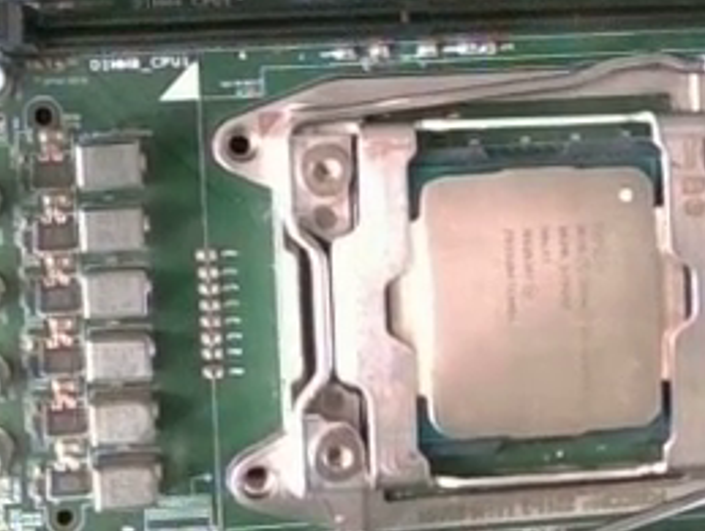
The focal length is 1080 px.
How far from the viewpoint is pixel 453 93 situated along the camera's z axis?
0.178m

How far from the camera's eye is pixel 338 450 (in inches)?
7.01

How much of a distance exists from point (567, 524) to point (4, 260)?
10.5cm

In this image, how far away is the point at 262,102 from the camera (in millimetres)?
176

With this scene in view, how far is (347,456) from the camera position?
178 millimetres

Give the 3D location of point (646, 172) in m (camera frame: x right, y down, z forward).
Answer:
(0.048, -0.016, 0.182)

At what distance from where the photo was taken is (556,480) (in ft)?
0.604

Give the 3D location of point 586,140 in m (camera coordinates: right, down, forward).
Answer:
(0.038, -0.021, 0.181)

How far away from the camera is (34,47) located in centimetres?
15.9

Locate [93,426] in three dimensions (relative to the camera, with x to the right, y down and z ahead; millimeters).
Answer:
(-41, 26, 171)

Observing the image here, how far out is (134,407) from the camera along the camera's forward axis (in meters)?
0.171

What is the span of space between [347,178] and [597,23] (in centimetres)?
5.0

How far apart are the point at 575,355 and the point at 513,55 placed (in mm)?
50

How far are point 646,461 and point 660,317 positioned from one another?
0.024 metres

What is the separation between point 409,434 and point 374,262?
2.8 centimetres

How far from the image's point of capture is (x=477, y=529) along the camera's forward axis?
189 millimetres

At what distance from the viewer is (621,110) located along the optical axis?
183 mm

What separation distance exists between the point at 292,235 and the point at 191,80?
0.100ft
